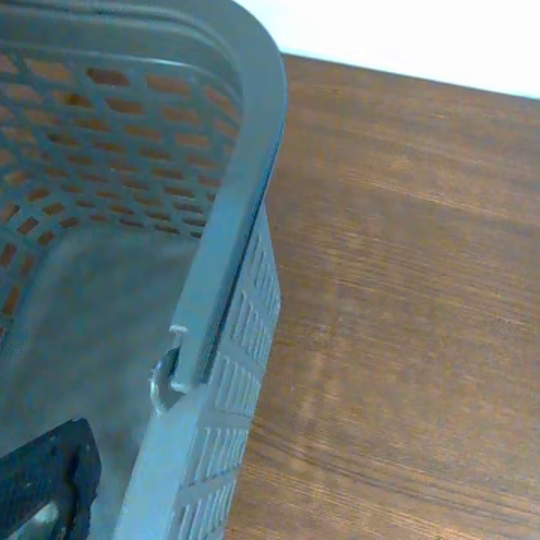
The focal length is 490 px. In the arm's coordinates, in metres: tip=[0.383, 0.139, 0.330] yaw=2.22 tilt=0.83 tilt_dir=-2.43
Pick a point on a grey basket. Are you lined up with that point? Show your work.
Grey basket: pixel (71, 120)
Where the gripper would land, going straight down: (368, 458)
Offset right in the image ≈ -0.188 m
Offset up in the image ≈ 0.203 m
Image right, in the arm's axes = (cos(yaw), sin(yaw)) = (cos(2.22), sin(2.22)) = (-0.605, 0.797)
Image up, in the arm's axes = (-sin(yaw), cos(yaw)) = (-0.797, -0.605)
Move = offset right × image right + offset up × image up = -0.188 × (-0.605, 0.797) + 0.203 × (-0.797, -0.605) = (-0.048, -0.273) m
New position = tip + move = (0.383, 0.139) + (-0.048, -0.273) = (0.335, -0.134) m
Length of the move = √((-0.048)² + (-0.273)²) = 0.277 m
Lined up (within 0.02 m)? 0.277 ≥ 0.02, so no
